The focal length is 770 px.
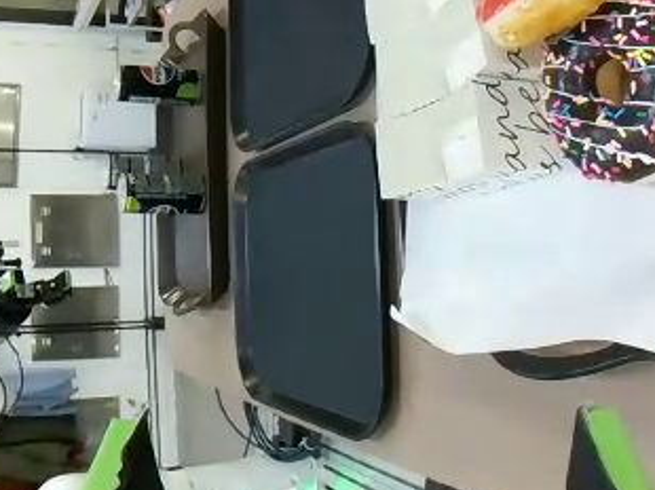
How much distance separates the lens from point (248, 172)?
86.1 centimetres

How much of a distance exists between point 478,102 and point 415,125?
0.208 ft

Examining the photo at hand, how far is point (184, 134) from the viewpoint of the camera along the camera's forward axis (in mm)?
1101

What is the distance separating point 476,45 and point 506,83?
0.088 ft

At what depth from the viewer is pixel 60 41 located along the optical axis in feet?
13.078

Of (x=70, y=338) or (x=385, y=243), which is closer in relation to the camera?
(x=385, y=243)

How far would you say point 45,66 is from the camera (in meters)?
3.951

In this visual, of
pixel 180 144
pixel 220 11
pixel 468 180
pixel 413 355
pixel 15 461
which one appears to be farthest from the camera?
pixel 15 461

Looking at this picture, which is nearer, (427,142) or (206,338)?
(427,142)

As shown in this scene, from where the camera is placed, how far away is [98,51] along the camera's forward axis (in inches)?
160.05

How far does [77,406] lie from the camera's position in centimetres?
378.8

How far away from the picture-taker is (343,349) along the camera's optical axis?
2.157 ft

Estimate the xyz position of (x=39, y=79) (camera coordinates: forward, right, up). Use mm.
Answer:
(3937, -1589, 900)

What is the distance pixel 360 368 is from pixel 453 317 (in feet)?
0.590

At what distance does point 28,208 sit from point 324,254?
140.19 inches

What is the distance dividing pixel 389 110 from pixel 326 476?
66.7 cm

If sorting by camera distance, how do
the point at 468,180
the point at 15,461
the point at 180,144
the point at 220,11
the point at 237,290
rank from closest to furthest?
1. the point at 468,180
2. the point at 237,290
3. the point at 220,11
4. the point at 180,144
5. the point at 15,461

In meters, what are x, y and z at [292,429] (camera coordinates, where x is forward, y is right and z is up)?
(1.087, -0.051, -0.268)

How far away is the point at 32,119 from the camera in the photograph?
3921 millimetres

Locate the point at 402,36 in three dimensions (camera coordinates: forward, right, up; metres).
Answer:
(0.480, 0.048, 0.134)

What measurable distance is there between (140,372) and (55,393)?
465 mm

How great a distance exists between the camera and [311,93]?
71.2 centimetres

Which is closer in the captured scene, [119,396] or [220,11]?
[220,11]
